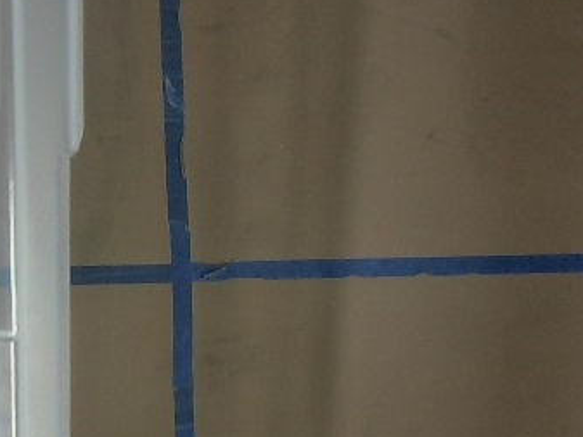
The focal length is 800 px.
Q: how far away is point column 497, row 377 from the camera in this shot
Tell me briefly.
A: Maybe 43.1 cm.
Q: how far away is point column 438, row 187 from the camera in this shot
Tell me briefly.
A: Maybe 40.7 cm.
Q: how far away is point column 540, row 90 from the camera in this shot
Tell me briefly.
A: Maybe 40.3 cm.
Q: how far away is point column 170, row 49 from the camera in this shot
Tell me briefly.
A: Maybe 37.9 cm.
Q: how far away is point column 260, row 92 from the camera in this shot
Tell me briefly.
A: Maybe 38.8 cm.
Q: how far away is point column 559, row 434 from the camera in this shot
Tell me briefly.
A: Maybe 44.1 cm.
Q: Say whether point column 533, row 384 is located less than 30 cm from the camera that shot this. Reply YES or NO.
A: NO
